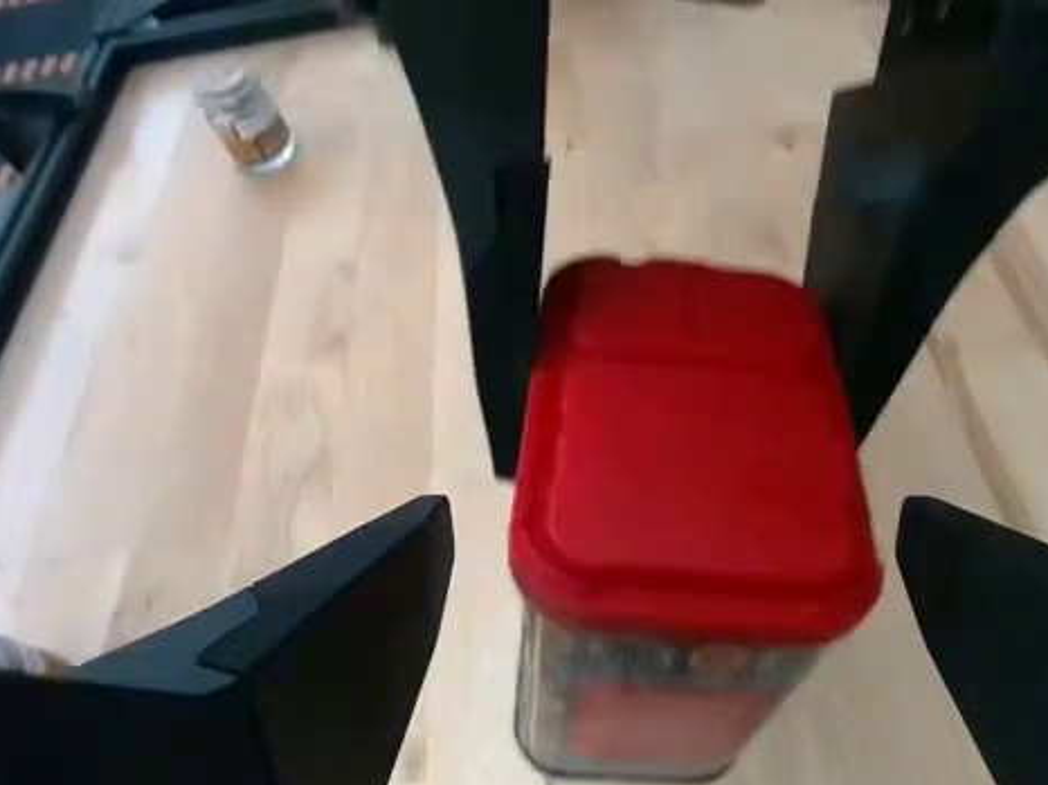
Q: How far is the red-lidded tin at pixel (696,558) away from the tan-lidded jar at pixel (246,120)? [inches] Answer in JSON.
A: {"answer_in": 18.6}
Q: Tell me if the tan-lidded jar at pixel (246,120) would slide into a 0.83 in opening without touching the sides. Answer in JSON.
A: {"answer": false}
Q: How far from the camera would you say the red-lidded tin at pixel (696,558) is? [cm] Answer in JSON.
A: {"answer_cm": 8.6}
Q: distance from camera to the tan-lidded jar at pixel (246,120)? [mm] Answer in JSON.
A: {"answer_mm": 445}
